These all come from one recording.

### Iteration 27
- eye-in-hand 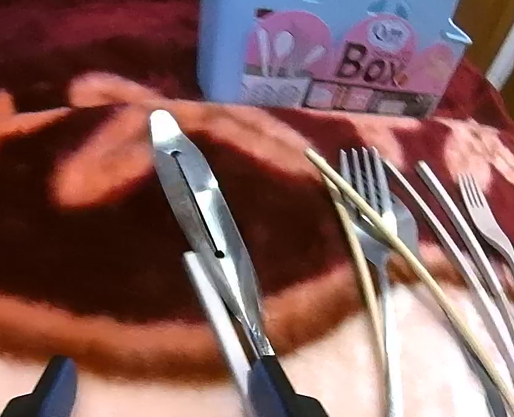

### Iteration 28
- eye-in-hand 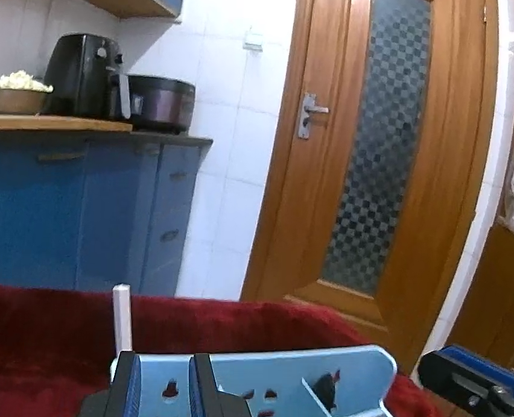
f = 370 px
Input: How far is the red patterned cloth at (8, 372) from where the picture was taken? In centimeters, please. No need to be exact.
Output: 25 cm
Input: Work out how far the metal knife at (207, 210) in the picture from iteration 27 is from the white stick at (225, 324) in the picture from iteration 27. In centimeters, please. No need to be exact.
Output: 5 cm
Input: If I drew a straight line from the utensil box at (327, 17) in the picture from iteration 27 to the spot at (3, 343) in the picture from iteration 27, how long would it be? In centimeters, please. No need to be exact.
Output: 22 cm
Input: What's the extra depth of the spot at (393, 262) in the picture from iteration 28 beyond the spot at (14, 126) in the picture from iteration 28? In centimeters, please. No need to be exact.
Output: 94 cm
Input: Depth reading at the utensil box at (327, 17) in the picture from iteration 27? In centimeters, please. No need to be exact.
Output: 18 cm
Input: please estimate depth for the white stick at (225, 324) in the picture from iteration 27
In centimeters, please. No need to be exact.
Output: 13 cm
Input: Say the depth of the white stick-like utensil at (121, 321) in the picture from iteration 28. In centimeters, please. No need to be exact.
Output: 17 cm
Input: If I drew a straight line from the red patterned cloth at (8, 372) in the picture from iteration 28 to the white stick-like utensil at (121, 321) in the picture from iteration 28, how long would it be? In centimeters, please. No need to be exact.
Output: 19 cm
